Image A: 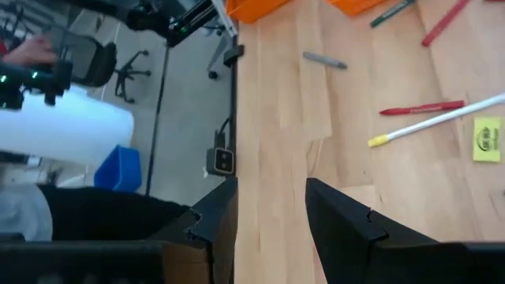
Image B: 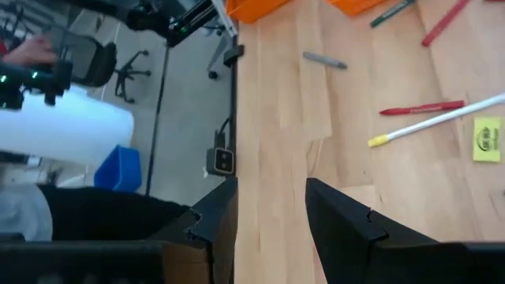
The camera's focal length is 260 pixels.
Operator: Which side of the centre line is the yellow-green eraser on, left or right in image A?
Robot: Right.
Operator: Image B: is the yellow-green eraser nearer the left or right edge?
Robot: Right.
